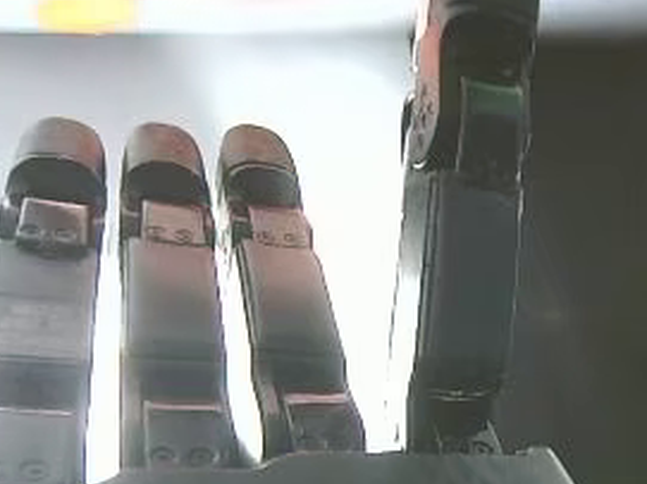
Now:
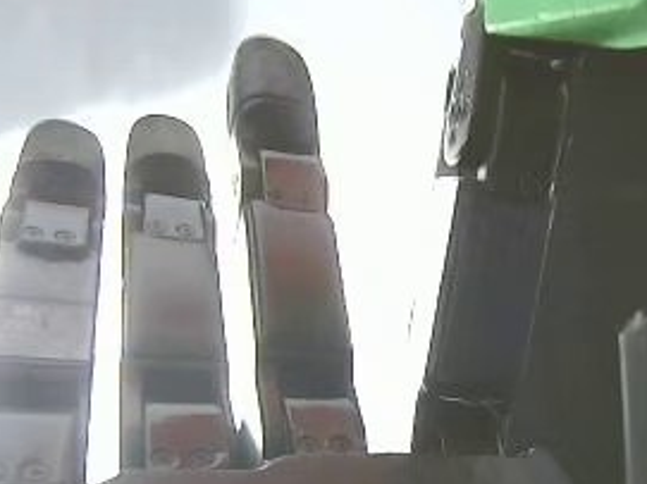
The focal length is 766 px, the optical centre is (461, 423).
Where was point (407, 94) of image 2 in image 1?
[371, 201]
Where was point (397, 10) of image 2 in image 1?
[353, 142]
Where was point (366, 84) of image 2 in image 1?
[337, 198]
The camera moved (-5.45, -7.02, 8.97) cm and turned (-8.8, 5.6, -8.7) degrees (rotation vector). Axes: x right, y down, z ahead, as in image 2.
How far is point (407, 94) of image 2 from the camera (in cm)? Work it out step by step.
In image 1: (371, 201)
Lens distortion: small
With the camera's turn undone = (371, 201) rotated by (8.8, -5.6, 8.7) degrees = (333, 44)
Parallax in x = 333 - 407 = -74 px
Pixels from centre = 333 - 461 = -128 px
Depth = (focal length × move right - pixels from centre × move ahead) / parallax = (766 × (-5.45) - (-128) × 8.97) / (-74) = (-4174.7 - (-1148.16)) / (-74) = -3026.54 / (-74) = 40.9 cm
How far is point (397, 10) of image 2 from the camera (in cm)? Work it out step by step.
In image 1: (353, 142)
Lens distortion: too large to triangulate
Estimated depth ≈ 39.4 cm
